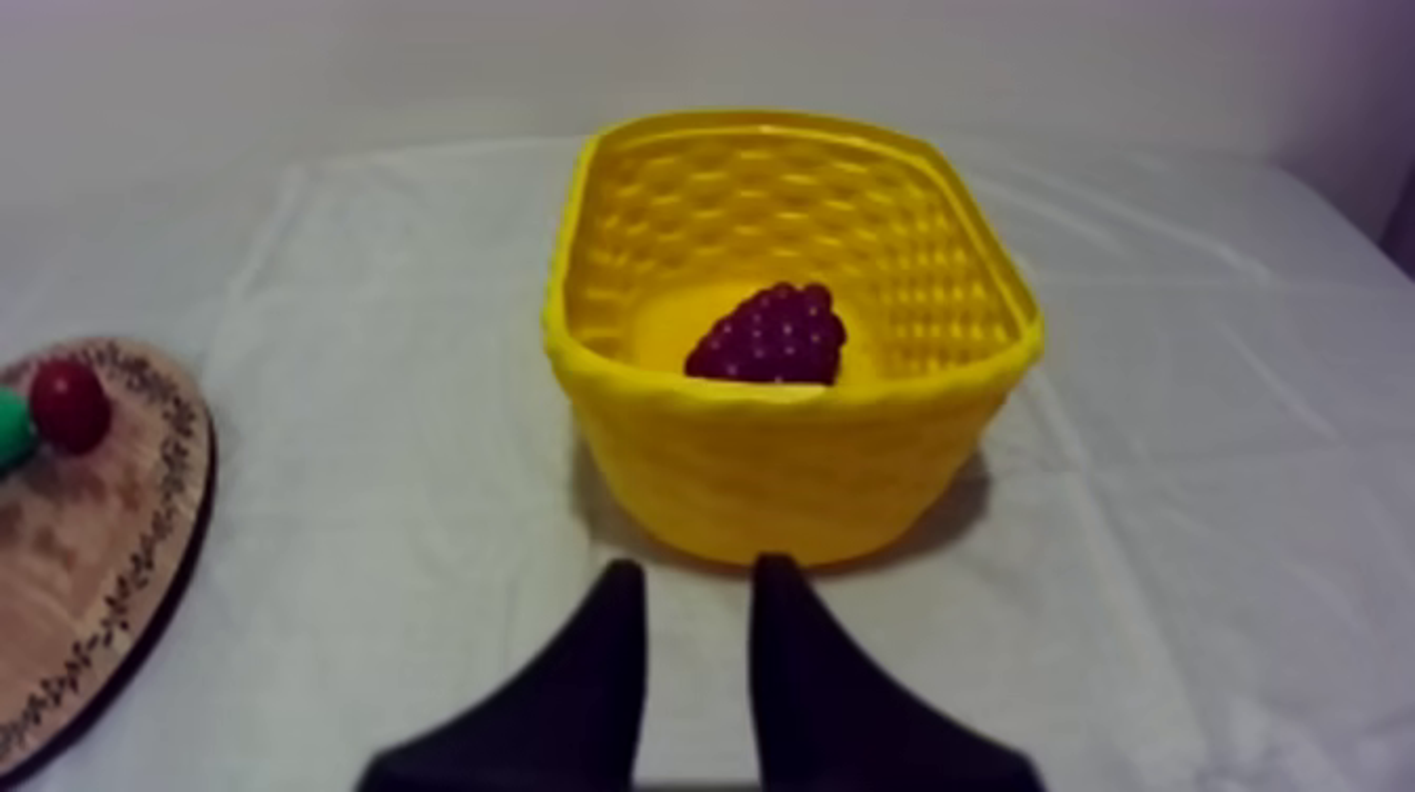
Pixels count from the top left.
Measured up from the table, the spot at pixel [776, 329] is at 4 centimetres.
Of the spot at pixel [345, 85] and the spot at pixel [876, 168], the spot at pixel [345, 85] is lower.
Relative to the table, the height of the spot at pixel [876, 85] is 4 centimetres.
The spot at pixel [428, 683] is 0 centimetres above the table.
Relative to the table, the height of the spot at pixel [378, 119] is 3 centimetres.
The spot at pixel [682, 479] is 7 centimetres above the table.
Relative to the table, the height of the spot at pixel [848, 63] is 6 centimetres.
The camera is 27 centimetres above the table.
